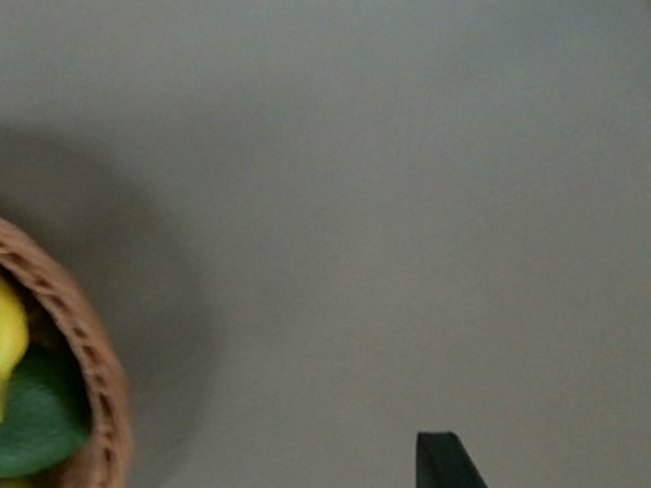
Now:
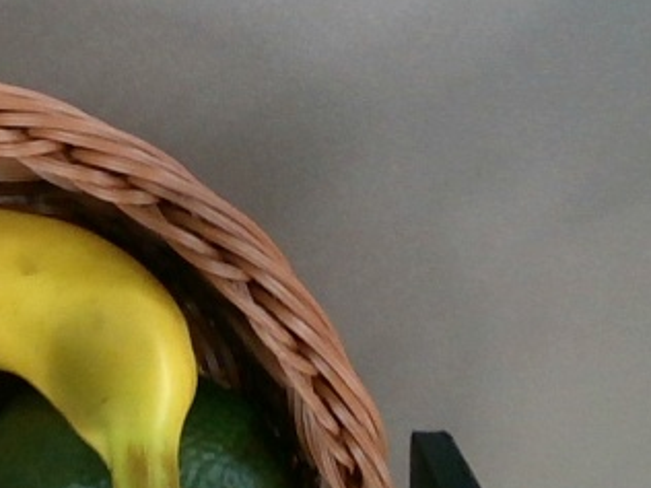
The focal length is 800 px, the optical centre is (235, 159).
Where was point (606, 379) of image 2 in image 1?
[291, 367]
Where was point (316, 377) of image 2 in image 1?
[90, 348]
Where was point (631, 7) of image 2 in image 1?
[308, 154]
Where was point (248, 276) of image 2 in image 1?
[54, 294]
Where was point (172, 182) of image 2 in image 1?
[19, 245]
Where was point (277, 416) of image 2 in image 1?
[74, 368]
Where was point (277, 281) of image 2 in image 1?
[69, 298]
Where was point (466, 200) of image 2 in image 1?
[211, 256]
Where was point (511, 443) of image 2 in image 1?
[235, 401]
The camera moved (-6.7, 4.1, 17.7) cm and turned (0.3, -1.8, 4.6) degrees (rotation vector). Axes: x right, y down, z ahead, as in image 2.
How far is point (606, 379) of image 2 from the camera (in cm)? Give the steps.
In image 1: (291, 367)
Lens distortion: small
Corrected for the turn = (291, 367) rotated by (-0.3, 1.8, -4.6) degrees = (333, 366)
Disparity in x = 333 − 606 = -273 px
Pixels from centre = 333 − 235 = 98 px
Depth = (focal length × move right − pixels from centre × move ahead) ÷ disparity = (800 × (-6.7) − 98 × 17.7) ÷ (-273) = (-5360 − 1734.6) ÷ (-273) = -7094.6 ÷ (-273) = 26.0 cm
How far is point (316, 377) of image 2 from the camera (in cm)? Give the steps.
In image 1: (90, 348)
Lens distortion: small
Corrected for the turn = (90, 348) rotated by (-0.3, 1.8, -4.6) degrees = (131, 361)
Disparity in x = 131 − 316 = -185 px
Pixels from centre = 131 − 235 = -104 px
Depth = (focal length × move right − pixels from centre × move ahead) ÷ disparity = (800 × (-6.7) − (-104) × 17.7) ÷ (-185) = (-5360 − (-1840.8)) ÷ (-185) = -3519.2 ÷ (-185) = 19.0 cm
